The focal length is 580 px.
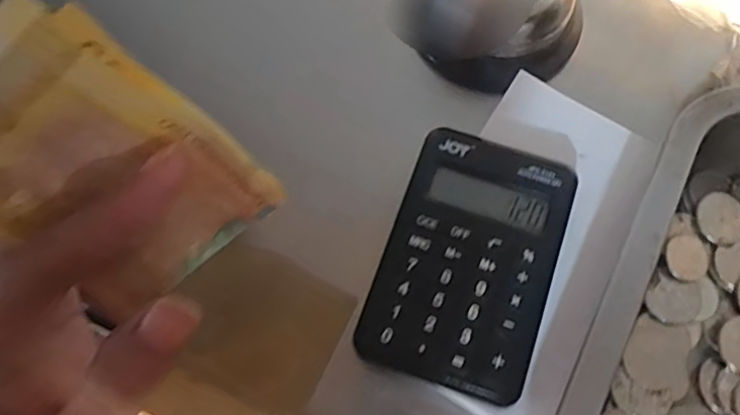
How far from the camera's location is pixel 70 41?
0.135m

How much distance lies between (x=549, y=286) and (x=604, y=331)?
0.027 m

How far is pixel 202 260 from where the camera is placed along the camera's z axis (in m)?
0.183

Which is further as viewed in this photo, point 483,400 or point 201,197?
point 483,400

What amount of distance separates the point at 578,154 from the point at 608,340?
0.263ft

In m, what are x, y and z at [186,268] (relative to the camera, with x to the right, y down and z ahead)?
(-0.056, 0.019, 0.181)

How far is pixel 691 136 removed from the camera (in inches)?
8.46

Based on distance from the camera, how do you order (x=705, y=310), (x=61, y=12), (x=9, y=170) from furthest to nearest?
1. (x=705, y=310)
2. (x=9, y=170)
3. (x=61, y=12)

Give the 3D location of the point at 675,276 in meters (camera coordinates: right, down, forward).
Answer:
(0.125, 0.028, 0.233)

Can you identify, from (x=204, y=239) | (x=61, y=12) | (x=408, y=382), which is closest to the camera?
(x=61, y=12)

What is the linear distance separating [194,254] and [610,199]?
15.9 cm

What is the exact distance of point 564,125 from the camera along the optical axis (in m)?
0.239

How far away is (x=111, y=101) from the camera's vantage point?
14.9 cm

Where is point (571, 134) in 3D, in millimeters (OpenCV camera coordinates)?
(84, -30, 238)

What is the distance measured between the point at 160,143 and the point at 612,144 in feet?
0.575

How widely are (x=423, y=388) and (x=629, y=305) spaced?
0.110 m

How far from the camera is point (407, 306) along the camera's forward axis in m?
0.205

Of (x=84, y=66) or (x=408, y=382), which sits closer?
(x=84, y=66)

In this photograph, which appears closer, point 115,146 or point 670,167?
point 115,146

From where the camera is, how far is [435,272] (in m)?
0.209

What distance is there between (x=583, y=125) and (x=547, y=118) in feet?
0.051

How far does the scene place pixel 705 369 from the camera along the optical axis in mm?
222

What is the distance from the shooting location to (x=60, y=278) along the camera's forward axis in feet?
0.539
